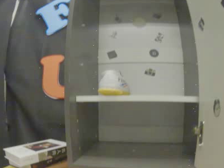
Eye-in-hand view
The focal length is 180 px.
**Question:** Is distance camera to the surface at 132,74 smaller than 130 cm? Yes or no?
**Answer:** yes

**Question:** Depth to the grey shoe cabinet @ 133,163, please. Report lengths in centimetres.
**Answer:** 43.3 cm

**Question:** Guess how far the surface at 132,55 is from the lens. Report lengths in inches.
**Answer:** 29.1 in

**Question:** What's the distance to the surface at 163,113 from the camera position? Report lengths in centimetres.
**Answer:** 66.5 cm

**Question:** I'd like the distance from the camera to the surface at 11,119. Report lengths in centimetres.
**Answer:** 98.2 cm

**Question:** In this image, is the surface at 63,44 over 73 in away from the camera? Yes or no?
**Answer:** no

